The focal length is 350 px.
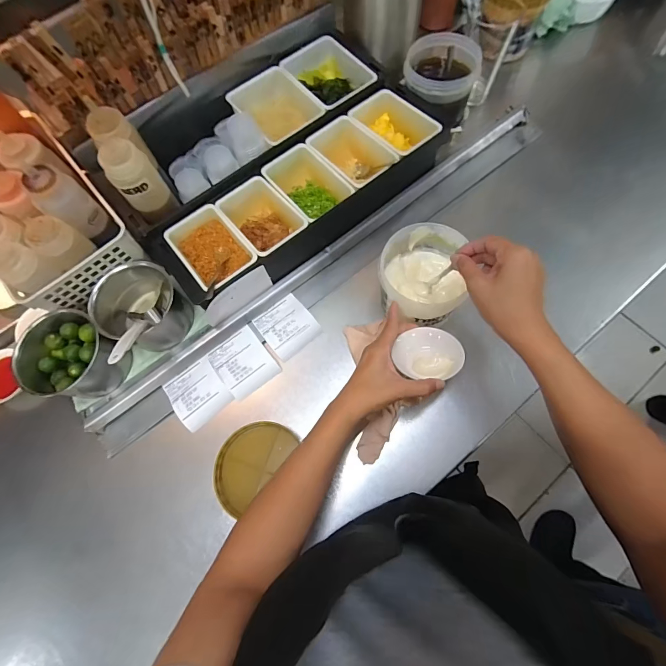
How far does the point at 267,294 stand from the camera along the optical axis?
1.860ft

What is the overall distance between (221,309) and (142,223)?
165 millimetres

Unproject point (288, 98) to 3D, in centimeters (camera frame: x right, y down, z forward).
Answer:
(-7.6, -40.4, 61.2)

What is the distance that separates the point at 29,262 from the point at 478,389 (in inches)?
24.18

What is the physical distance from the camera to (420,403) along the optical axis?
500 millimetres

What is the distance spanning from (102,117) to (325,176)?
12.29 inches

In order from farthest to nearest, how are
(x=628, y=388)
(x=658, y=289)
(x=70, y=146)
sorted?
(x=658, y=289) > (x=628, y=388) > (x=70, y=146)

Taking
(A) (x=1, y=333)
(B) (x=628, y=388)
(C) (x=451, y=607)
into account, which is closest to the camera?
(C) (x=451, y=607)

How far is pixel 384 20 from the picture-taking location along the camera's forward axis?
0.612 meters

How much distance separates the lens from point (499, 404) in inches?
19.30

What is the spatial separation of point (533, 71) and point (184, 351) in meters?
1.325

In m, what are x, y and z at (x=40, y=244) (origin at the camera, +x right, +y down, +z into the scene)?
(-0.358, -0.108, 0.435)

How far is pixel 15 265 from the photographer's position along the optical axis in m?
0.437

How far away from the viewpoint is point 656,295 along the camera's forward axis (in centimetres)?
153.7

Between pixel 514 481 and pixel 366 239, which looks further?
pixel 514 481

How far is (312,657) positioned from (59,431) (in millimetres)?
689

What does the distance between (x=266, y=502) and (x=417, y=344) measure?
0.833 ft

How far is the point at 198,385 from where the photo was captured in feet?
1.721

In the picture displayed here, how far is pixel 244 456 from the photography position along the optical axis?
49.7cm

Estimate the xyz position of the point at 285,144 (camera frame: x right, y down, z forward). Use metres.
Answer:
(-0.076, -0.303, 0.569)

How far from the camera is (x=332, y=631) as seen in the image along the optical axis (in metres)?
0.221

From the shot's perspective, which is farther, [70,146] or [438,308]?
[70,146]
